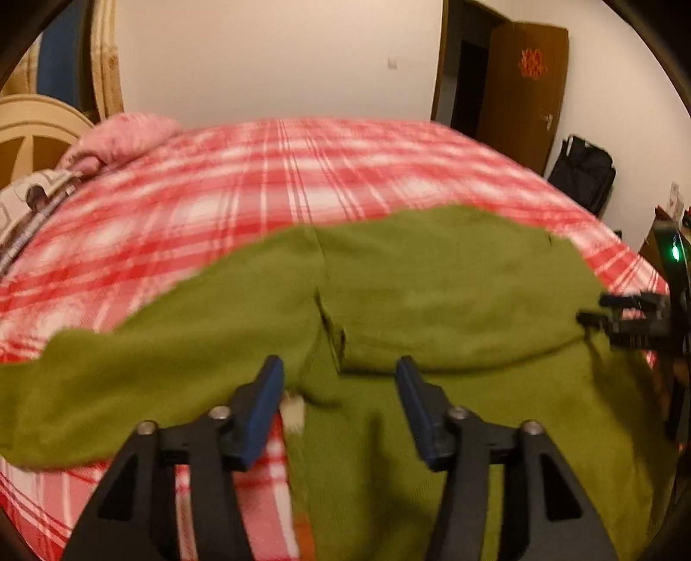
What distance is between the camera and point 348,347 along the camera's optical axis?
6.17 inches

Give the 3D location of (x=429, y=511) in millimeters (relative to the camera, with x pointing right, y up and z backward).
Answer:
(48, -113, -96)

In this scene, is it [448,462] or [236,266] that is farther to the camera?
[236,266]

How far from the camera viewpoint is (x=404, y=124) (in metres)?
0.999

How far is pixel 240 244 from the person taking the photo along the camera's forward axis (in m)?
0.260

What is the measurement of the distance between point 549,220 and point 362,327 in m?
0.493

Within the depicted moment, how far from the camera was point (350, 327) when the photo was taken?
0.171 m

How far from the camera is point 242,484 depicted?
105 mm

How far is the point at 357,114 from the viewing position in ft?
5.643

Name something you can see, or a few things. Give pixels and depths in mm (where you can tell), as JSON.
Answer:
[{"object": "pink pillow", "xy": [121, 138]}, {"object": "small white tag", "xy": [295, 412], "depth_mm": 136}, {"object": "black bag", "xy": [583, 173]}, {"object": "garment", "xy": [432, 281], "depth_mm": 222}, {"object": "brown door", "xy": [523, 82]}, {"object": "patterned cushion", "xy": [30, 203]}]

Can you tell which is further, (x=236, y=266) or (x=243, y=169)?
(x=243, y=169)

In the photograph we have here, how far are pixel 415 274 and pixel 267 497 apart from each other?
205 millimetres

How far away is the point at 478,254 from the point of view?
10.08 inches

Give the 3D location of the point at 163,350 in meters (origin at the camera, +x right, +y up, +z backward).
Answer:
(-0.114, -0.038, -0.143)

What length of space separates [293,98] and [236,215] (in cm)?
176.1

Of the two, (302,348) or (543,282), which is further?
(543,282)

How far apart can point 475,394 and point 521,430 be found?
0.091 meters

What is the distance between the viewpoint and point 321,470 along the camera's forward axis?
0.370ft
